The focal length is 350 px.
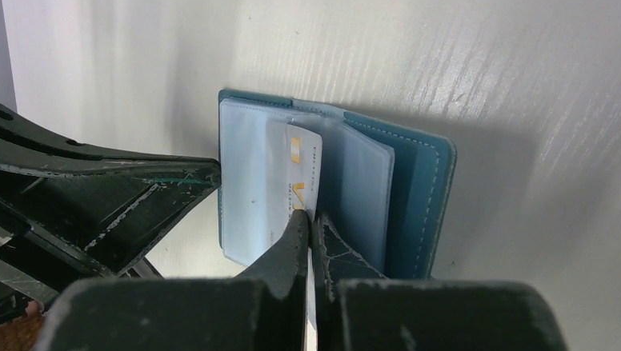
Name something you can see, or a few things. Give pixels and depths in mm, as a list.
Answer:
- open card holder (417,192): 128 mm

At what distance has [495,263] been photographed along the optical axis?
122mm

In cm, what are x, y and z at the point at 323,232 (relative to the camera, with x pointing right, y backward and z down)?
(0.4, -11.4, 1.9)

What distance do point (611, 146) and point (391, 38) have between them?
79 mm

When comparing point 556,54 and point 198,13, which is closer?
point 556,54

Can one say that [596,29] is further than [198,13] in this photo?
No

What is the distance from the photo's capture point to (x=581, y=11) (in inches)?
3.77

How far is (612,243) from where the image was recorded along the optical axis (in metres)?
0.100

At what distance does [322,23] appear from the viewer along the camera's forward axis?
0.498ft

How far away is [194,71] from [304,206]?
126 millimetres

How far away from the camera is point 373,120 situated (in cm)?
13.8

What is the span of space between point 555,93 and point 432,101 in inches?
1.49

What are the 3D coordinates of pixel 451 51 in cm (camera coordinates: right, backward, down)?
(4.9, -12.0, -4.3)

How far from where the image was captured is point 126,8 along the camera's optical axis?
0.860 ft

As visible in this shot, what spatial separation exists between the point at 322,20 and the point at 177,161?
0.350 feet

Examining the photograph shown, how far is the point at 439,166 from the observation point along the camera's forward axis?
0.123m

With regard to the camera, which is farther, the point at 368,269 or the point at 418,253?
the point at 418,253

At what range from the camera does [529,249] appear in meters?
0.114
